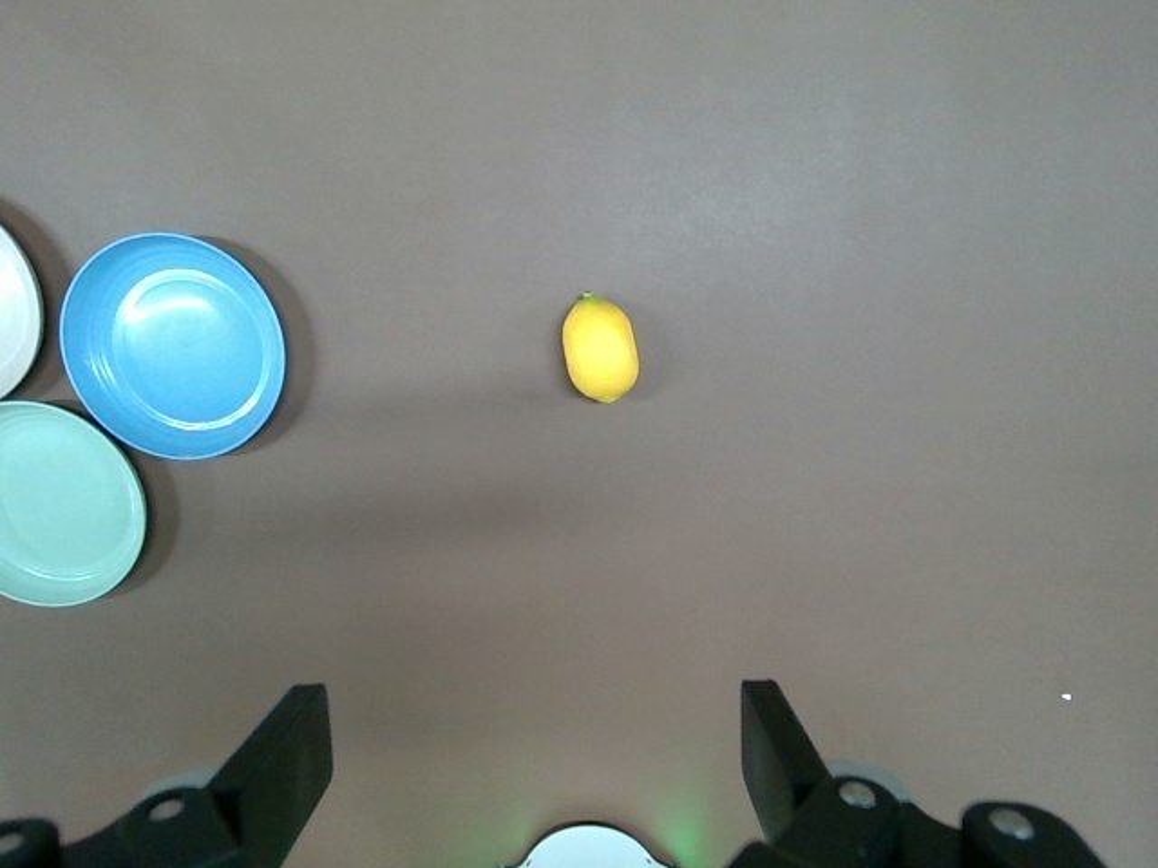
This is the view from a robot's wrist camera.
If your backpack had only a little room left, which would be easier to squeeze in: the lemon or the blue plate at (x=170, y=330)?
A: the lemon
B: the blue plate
A
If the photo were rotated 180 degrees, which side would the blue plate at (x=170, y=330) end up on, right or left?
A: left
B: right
B
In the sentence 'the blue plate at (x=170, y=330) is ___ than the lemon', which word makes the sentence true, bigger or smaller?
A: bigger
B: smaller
A
